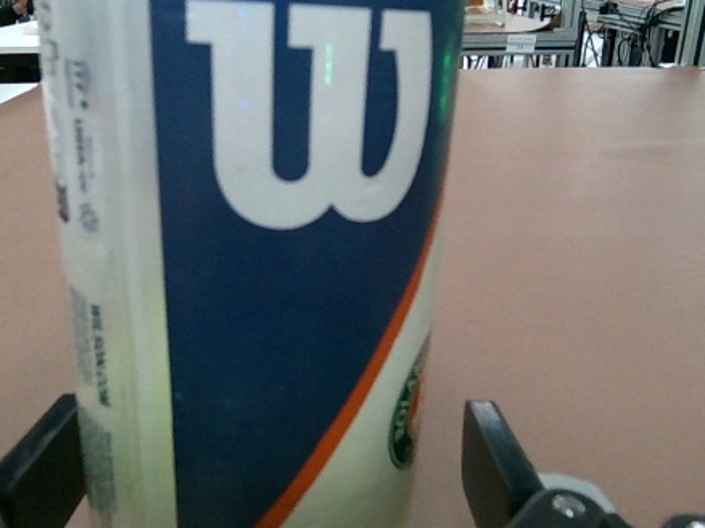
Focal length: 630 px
- In the tool frame, what's the up-or-down component of the offset to the can @ 266,208 from the tool axis?
- Measured in the wrist cam image, the can @ 266,208's vertical distance from the end effector's aim line is 6.7 centimeters up.
